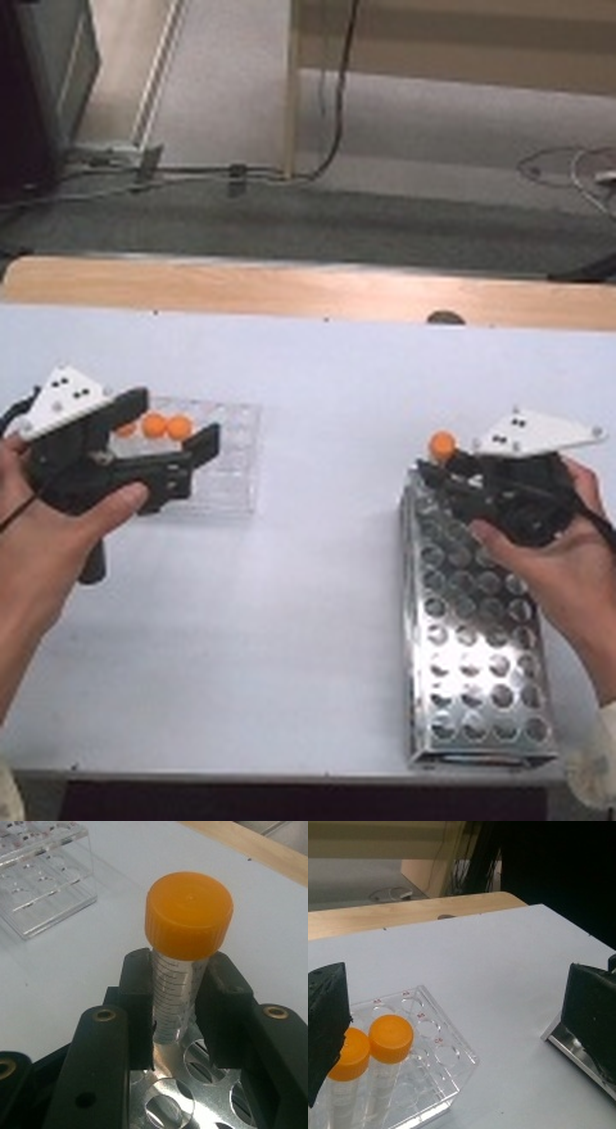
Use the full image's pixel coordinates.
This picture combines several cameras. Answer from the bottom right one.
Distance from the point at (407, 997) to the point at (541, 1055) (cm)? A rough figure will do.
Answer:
17 centimeters.
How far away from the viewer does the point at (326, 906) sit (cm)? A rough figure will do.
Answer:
164 centimeters.
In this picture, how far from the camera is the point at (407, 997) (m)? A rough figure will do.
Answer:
0.22 meters.
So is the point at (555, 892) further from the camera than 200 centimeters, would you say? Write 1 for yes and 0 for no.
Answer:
0
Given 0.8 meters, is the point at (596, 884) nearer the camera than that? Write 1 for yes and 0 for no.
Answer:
0
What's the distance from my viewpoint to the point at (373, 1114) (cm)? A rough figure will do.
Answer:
16 centimeters.
